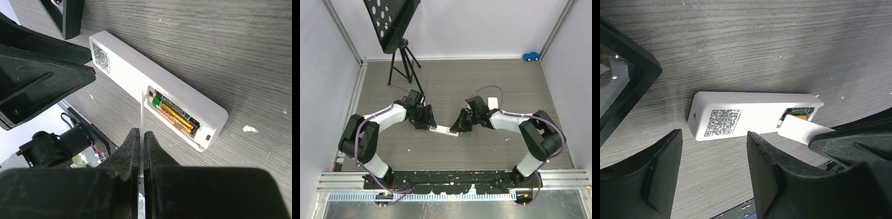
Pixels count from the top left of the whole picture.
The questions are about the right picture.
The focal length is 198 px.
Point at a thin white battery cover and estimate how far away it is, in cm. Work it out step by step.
Position in the image: (802, 129)
Endpoints: (801, 142), (809, 121)
Apparent size = sqrt((809 - 801)^2 + (142 - 121)^2) = 22 px
True size: about 2.2 cm
Depth = focal length * true size / apparent size = 198 * 2.2 / 22 = 19.8 cm
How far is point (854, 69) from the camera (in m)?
0.244
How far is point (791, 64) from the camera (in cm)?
18.4
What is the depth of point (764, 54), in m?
0.162
